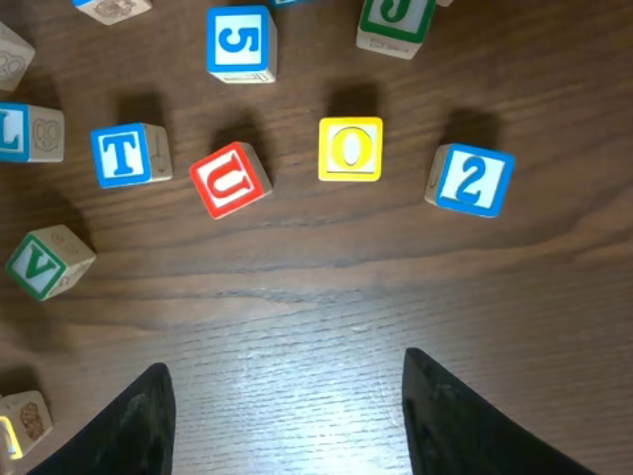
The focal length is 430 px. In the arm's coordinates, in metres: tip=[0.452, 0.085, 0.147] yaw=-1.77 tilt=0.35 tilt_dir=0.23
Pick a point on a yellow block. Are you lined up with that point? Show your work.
Yellow block: pixel (351, 133)
Spot straight below the gripper: (317, 266)
Offset right in the image ≈ 0.018 m
Offset up in the image ≈ 0.070 m
Image right, in the arm's axes = (cos(yaw), sin(yaw)) = (cos(-1.77), sin(-1.77)) = (-0.198, -0.980)
Image up, in the arm's axes = (-sin(yaw), cos(yaw)) = (0.980, -0.198)
Move = offset right * image right + offset up * image up = 0.018 * (-0.198, -0.980) + 0.070 * (0.980, -0.198) = (0.065, -0.032) m
Goal = tip + move = (0.452, 0.085) + (0.065, -0.032) = (0.517, 0.053) m
Distance to move = sqrt(0.065^2 + (-0.032)^2) = 0.072 m
Lined up (within 0.02 m)? 0.072 >= 0.02, so no
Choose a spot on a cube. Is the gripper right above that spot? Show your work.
Cube: pixel (471, 169)
Spot straight below the gripper: (317, 266)
Offset right in the image ≈ 0.073 m
Offset up in the image ≈ 0.053 m
Image right, in the arm's axes = (cos(yaw), sin(yaw)) = (cos(-1.77), sin(-1.77)) = (-0.198, -0.980)
Image up, in the arm's axes = (-sin(yaw), cos(yaw)) = (0.980, -0.198)
Move = offset right * image right + offset up * image up = 0.073 * (-0.198, -0.980) + 0.053 * (0.980, -0.198) = (0.037, -0.082) m
Goal = tip + move = (0.452, 0.085) + (0.037, -0.082) = (0.489, 0.003) m
Distance to move = sqrt(0.037^2 + (-0.082)^2) = 0.090 m
Lined up (within 0.02 m)? 0.090 >= 0.02, so no
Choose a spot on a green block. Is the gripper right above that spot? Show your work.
Green block: pixel (406, 28)
Spot straight below the gripper: (317, 266)
Offset right in the image ≈ 0.041 m
Offset up in the image ≈ 0.116 m
Image right, in the arm's axes = (cos(yaw), sin(yaw)) = (cos(-1.77), sin(-1.77)) = (-0.198, -0.980)
Image up, in the arm's axes = (-sin(yaw), cos(yaw)) = (0.980, -0.198)
Move = offset right * image right + offset up * image up = 0.041 * (-0.198, -0.980) + 0.116 * (0.980, -0.198) = (0.106, -0.063) m
Goal = tip + move = (0.452, 0.085) + (0.106, -0.063) = (0.558, 0.022) m
Distance to move = sqrt(0.106^2 + (-0.063)^2) = 0.123 m
Lined up (within 0.02 m)? 0.123 >= 0.02, so no
